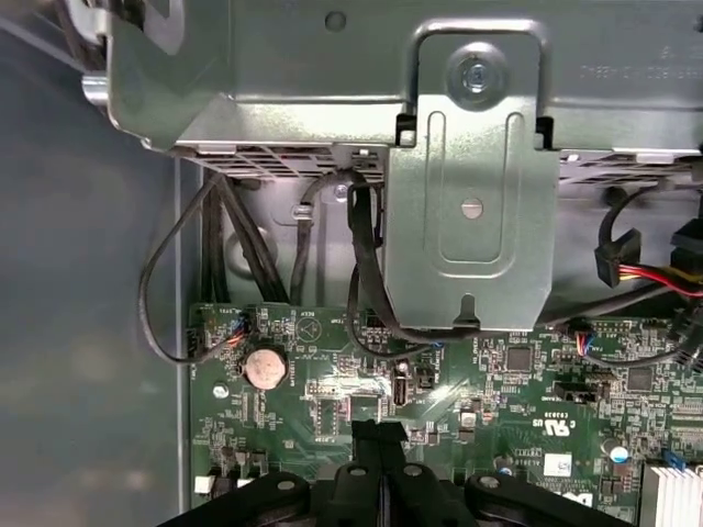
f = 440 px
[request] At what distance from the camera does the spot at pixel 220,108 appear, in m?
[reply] 0.126 meters
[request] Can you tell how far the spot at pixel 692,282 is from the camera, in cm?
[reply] 14.8 centimeters
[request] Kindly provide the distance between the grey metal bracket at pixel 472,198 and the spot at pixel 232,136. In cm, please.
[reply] 7.2 centimeters
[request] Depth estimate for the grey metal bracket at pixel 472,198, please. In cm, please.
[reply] 12.4 centimeters
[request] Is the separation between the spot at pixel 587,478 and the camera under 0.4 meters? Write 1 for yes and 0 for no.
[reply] 1
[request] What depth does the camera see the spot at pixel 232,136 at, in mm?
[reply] 128 millimeters
